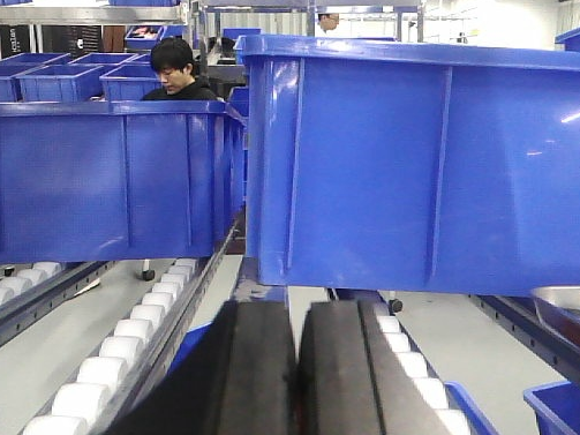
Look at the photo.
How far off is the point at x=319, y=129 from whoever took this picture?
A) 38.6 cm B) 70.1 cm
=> A
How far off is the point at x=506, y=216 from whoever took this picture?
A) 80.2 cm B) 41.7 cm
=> B
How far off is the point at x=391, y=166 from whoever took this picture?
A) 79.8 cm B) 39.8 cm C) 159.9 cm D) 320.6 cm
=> B
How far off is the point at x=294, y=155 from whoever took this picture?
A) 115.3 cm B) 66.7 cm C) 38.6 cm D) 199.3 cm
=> C
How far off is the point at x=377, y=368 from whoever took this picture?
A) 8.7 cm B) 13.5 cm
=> A
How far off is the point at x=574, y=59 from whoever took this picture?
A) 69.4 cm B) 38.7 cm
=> B
